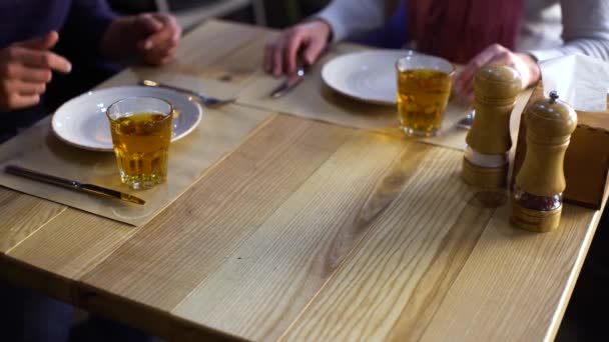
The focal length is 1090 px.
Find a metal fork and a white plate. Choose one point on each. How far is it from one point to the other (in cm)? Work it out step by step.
Metal fork: pixel (190, 92), depth: about 158.8 cm
White plate: pixel (94, 120), depth: about 148.2 cm
Difference in the image plane: about 12.8 cm
Depth difference = 158.8 - 148.2 = 10.6 cm
Total distance = sqrt(difference in the image plane^2 + depth difference^2) = sqrt(12.8^2 + 10.6^2) = 16.6 cm
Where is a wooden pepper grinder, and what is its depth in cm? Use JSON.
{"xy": [543, 165], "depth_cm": 123.1}
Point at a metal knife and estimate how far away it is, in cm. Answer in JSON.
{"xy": [71, 184], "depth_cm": 134.6}
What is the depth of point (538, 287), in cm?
118.0
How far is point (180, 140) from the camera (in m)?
1.45
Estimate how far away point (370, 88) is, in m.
1.58
